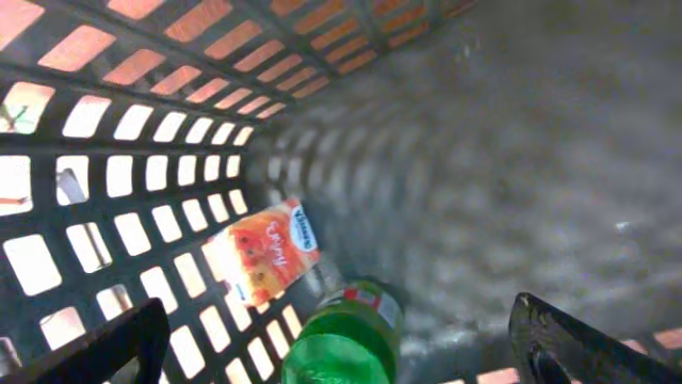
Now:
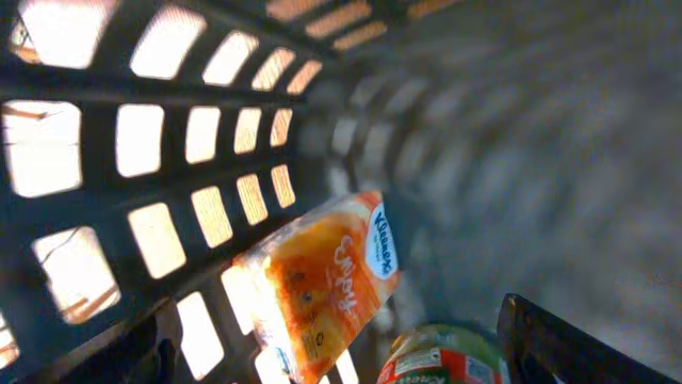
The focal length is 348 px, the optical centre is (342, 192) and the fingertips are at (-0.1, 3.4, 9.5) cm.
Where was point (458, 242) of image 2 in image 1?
[351, 225]
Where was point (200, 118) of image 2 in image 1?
[185, 162]
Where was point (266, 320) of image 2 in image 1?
[228, 268]
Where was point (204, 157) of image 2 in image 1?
[188, 182]
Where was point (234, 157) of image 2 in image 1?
[205, 183]
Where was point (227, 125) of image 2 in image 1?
[200, 165]
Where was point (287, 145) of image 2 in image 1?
[239, 177]
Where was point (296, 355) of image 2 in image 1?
[246, 285]
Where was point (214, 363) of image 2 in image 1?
[200, 291]
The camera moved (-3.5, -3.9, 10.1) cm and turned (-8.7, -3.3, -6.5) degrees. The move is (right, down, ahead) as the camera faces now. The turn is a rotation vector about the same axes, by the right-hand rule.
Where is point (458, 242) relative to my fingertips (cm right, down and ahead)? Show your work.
Match in image 1: (351, 225)
Lens distortion: small
With the camera's turn undone = (351, 225) rotated by (8.7, 3.3, 6.5) degrees = (370, 174)
Disparity in x = 370 − 458 = -88 px
Pixels from centre = 370 − 342 = 28 px
Depth = (focal length × move right − pixels from centre × move ahead) / disparity = (348 × (-3.5) − 28 × 10.1) / (-88) = (-1218 − 282.8) / (-88) = -1500.8 / (-88) = 17.1 cm
Right of the camera = (x − centre x) × depth / focal length = (458 − 342) × 17.1 / 348 = 5.7 cm
Down from the camera = (y − centre y) × depth / focal length = (242 − 192) × 17.1 / 348 = 2.5 cm
Offset = (right, down, depth) − fingertips = (5.7, 2.5, 17.1) − (-0.1, 3.4, 9.5) = (5.8, -0.9, 7.6) cm
Between the fingers? no
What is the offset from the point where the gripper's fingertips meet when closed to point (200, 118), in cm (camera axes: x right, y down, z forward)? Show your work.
Match in image 1: (185, 162)
Lens distortion: small, but there's too little parallax to triangulate reliably
Depth by eye ≈ 11.3 cm
Right of the camera = (x − centre x) × depth / focal length = (200 − 342) × 11.3 / 348 = -4.6 cm
Down from the camera = (y − centre y) × depth / focal length = (118 − 192) × 11.3 / 348 = -2.4 cm
Offset = (right, down, depth) − fingertips = (-4.6, -2.4, 11.3) − (-0.1, 3.4, 9.5) = (-4.5, -5.8, 1.8) cm
Between the fingers? no
